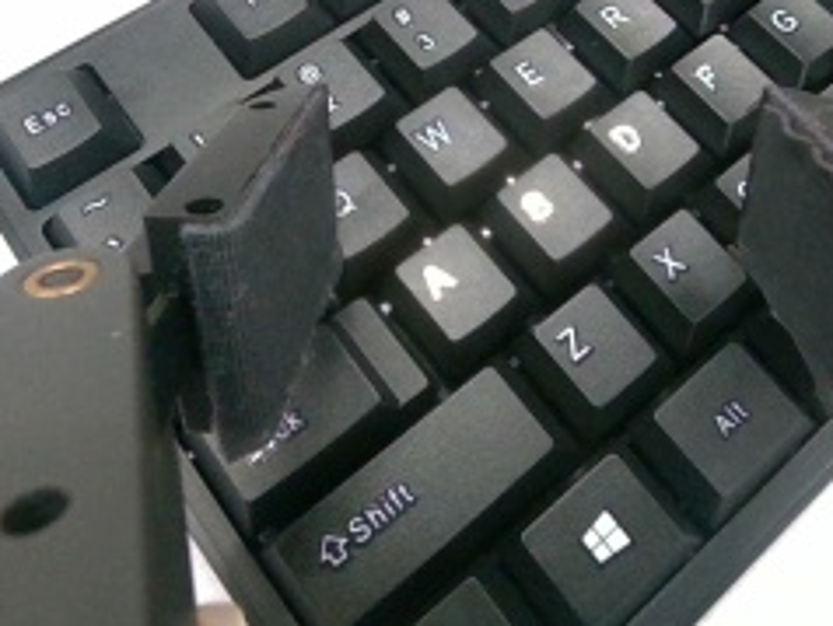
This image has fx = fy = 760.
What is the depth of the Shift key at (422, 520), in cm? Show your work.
True size ≈ 1.6 cm
Edge pixels: (374, 461), (456, 562)
Apparent size = √((456 - 374)² + (562 - 461)²) = 130 px
Distance from the camera = focal length · true size / apparent size = 760 · 1.6 / 130 = 9.4 cm
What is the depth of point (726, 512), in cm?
10.2
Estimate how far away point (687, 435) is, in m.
0.103
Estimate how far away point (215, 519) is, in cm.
9.8
